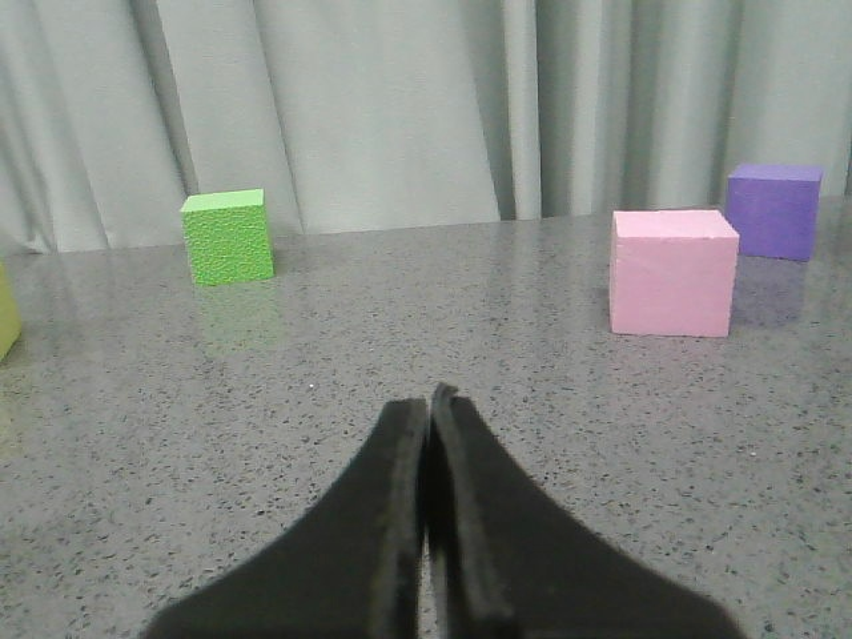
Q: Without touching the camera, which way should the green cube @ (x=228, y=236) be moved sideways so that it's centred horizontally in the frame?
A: right
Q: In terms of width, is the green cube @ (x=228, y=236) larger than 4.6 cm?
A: yes
